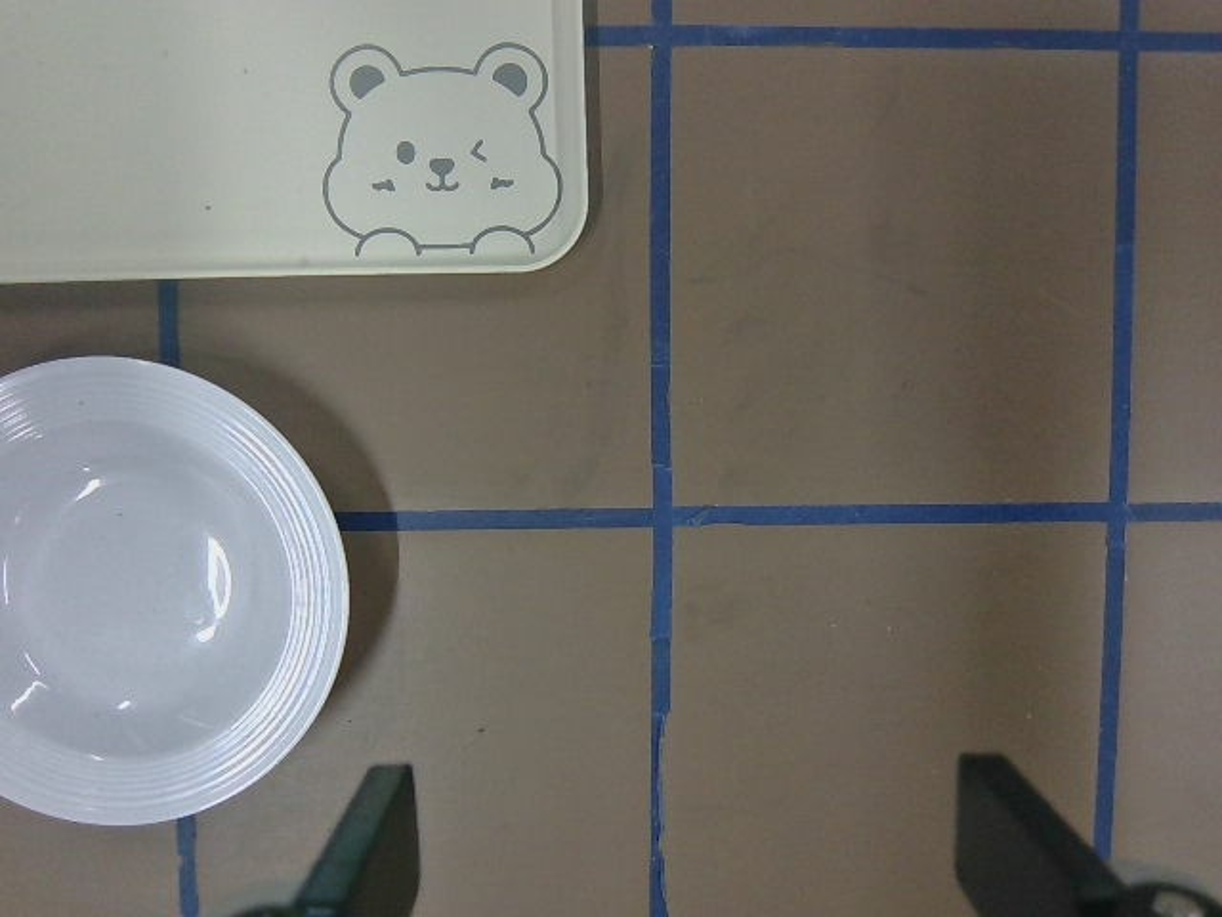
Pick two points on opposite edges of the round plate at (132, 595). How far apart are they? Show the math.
True size ≈ 22.1 cm
Edge pixels: (175, 369), (175, 818)
Size in the image = 818 − 369 = 449 px
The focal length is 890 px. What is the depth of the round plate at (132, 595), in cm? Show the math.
Distance = focal length × true size / size in the image = 890 × 22.1 / 449 = 43.8 cm
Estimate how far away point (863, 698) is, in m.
0.474
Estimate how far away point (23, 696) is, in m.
0.438
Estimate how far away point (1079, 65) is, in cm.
44.7
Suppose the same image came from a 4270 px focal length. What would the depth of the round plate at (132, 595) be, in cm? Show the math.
Distance = focal length × true size / size in the image = 4270 × 22.1 / 449 = 210.2 cm
